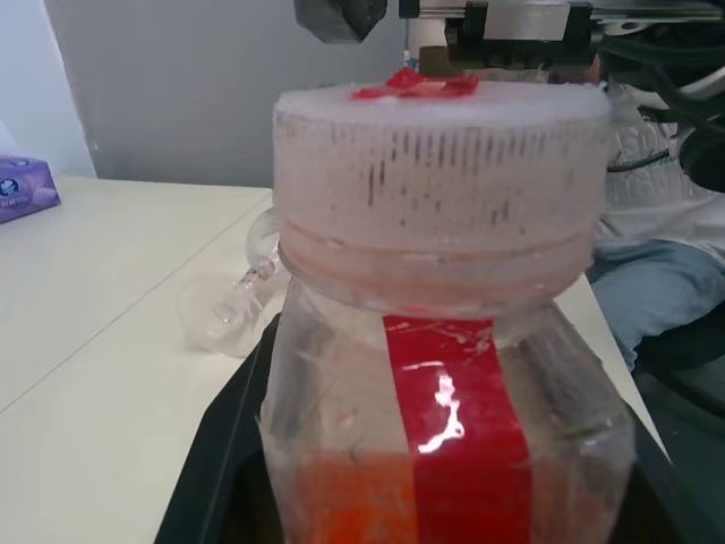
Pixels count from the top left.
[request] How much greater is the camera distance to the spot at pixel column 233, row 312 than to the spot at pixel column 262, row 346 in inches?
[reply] about 10.4 inches
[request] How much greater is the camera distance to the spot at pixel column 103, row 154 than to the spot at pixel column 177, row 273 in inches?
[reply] about 14.3 inches
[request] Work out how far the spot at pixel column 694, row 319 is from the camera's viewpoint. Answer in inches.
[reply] about 31.7 inches
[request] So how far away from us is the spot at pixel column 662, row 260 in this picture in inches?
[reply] about 32.8 inches
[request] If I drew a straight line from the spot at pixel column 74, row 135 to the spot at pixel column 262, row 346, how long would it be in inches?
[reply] about 34.4 inches
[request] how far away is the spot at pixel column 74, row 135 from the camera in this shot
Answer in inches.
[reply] about 29.9 inches
